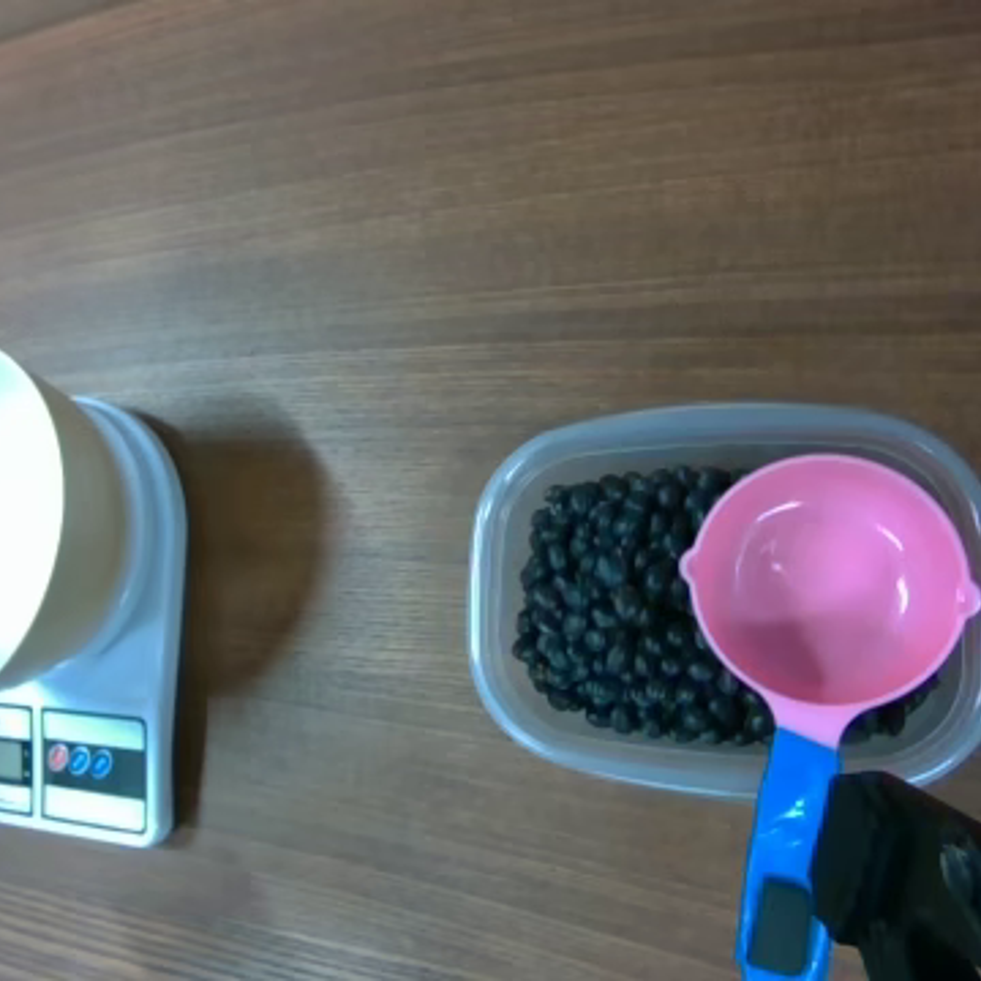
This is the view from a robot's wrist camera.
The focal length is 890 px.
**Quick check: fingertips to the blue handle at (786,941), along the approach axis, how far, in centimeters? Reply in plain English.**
To be level with the blue handle at (786,941), the gripper must still advance 10.3 centimeters.

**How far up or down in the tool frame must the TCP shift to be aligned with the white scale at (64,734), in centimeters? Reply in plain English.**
The TCP, moving up or down in the gripper's frame to center on the white scale at (64,734), needs to go 22.0 centimeters down.

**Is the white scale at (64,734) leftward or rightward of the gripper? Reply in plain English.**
The lateral correction needed for the white scale at (64,734) is to the left.

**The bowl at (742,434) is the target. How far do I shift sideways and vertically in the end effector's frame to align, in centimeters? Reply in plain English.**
Aligning the claw with the bowl at (742,434) in the gripper's own frame takes 10.4 centimeters to the right and 3.1 centimeters down.

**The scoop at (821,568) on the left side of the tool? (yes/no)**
No

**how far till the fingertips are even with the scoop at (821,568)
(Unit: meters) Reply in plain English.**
The forward offset of the scoop at (821,568) from the gripper's fingertips along the gripper's pointing direction is 0.172 meters.

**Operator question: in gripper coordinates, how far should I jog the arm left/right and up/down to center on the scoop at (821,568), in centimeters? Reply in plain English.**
The in-plane displacement from the gripper axis to the scoop at (821,568) amounts to 12.7 centimeters to the right and 6.7 centimeters down.

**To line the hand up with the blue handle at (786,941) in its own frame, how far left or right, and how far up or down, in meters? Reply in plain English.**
To line the gripper up with the blue handle at (786,941) in its own frame, it should move 0.105 meters to the right and 0.151 meters down.

